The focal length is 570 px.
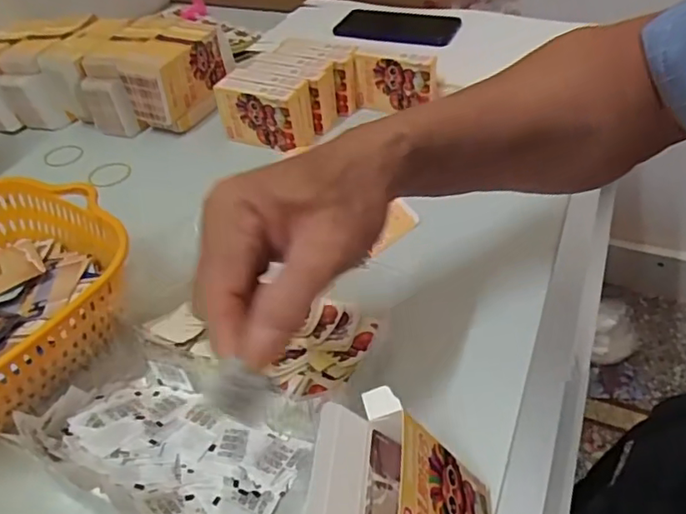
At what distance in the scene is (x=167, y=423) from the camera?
1.191ft

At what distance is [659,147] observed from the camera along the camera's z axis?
0.386 m

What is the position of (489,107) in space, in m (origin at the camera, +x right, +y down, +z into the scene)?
(0.082, -0.084, 0.323)

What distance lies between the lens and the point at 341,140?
292 mm

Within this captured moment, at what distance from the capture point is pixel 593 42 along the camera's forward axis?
36.0 centimetres

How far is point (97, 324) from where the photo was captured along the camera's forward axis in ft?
1.280

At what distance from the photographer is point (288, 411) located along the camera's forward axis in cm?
37.1

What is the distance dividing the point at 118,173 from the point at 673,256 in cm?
121.9

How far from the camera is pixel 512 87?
1.125 feet

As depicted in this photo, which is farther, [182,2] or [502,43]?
[182,2]

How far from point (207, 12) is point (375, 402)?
0.968m

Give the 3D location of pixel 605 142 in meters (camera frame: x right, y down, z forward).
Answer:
(0.162, -0.070, 0.354)

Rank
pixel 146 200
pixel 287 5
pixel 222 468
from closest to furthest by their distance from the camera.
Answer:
pixel 222 468, pixel 146 200, pixel 287 5

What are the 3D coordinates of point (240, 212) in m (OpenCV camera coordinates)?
(-0.045, -0.020, 0.248)

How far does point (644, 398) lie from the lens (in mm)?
1164

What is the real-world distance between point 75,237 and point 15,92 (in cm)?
33.0

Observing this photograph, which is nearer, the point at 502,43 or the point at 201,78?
the point at 201,78

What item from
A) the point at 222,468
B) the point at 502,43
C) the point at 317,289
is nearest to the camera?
the point at 317,289

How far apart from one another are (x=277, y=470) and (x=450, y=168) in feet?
0.671

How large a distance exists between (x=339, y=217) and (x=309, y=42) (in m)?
0.494

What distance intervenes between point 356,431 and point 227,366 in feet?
0.257

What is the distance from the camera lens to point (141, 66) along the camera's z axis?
63.1cm

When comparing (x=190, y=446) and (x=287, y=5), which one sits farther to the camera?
(x=287, y=5)
